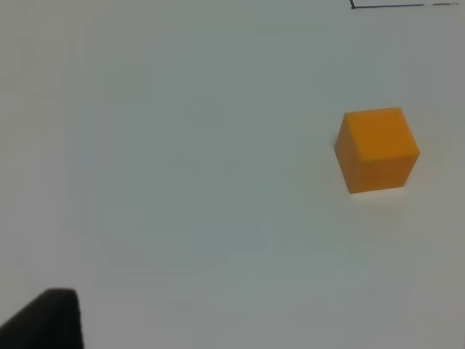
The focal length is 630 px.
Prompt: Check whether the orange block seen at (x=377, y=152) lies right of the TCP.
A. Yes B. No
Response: A

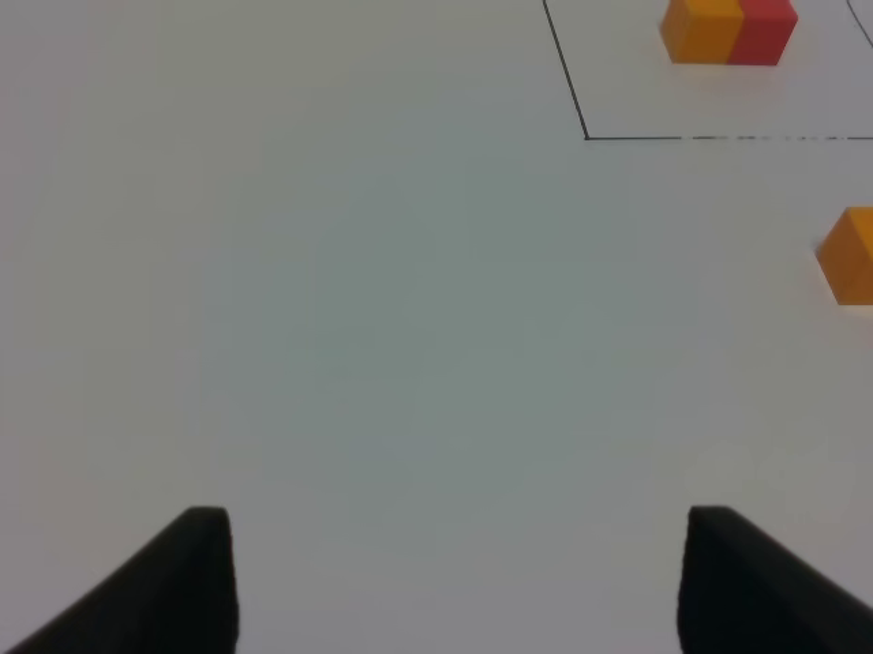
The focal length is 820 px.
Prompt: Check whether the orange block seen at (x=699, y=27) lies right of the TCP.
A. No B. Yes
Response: B

